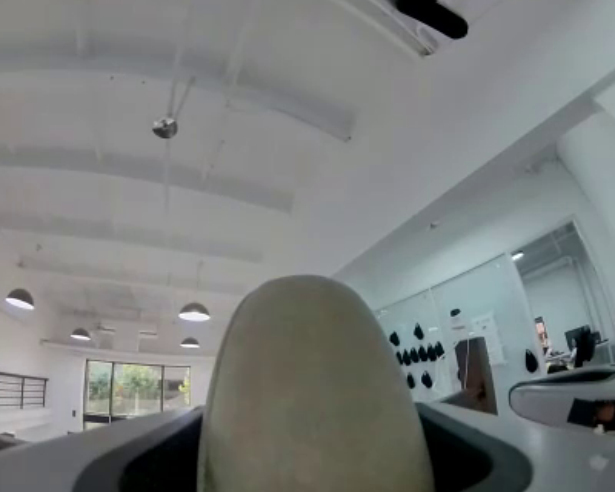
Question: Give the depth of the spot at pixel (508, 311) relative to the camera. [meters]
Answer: 2.3 m

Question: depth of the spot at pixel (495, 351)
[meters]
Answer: 2.3 m

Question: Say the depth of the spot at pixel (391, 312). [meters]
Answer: 4.1 m

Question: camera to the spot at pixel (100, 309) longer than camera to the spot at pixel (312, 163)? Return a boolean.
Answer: true

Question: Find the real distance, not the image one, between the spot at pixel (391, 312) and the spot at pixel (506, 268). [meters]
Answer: 2.2 m

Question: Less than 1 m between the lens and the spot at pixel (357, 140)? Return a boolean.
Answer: false

